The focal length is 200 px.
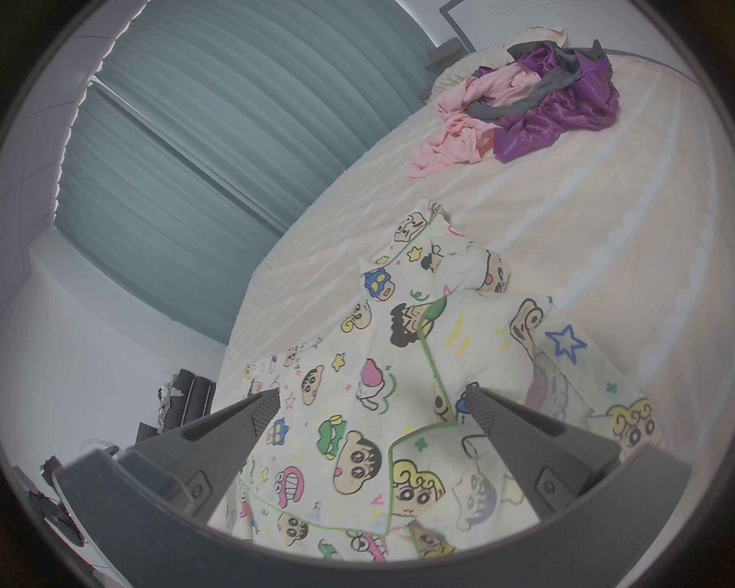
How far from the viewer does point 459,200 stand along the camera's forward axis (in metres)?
0.23

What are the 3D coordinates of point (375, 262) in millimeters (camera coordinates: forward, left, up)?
(284, -13, 46)

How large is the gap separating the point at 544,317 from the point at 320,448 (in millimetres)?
229

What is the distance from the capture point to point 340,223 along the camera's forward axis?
1.614ft

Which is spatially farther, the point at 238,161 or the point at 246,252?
the point at 246,252

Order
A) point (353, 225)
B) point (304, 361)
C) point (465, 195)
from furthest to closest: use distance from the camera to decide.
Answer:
point (353, 225), point (304, 361), point (465, 195)

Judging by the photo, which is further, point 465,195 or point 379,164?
point 379,164

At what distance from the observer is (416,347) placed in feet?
0.56

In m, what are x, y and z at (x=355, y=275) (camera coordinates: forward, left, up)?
(0.311, 0.019, 0.030)

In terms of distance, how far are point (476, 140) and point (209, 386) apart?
2.51 metres

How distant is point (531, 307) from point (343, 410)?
0.19 meters

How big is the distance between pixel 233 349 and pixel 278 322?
394 mm

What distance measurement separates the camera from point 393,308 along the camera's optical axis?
0.671ft

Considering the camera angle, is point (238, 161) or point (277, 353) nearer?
point (277, 353)

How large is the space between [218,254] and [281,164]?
89.2cm

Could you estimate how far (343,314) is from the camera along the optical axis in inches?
10.83

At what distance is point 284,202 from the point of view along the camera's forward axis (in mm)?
1272

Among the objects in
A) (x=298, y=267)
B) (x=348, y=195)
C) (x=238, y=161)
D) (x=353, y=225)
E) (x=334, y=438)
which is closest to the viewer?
(x=334, y=438)

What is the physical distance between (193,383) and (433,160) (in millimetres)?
2434

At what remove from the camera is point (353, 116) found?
101.3cm

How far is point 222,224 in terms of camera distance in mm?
1244

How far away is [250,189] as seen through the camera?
3.764 ft

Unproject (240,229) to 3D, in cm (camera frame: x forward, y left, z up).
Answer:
(131.2, 96.6, 48.7)
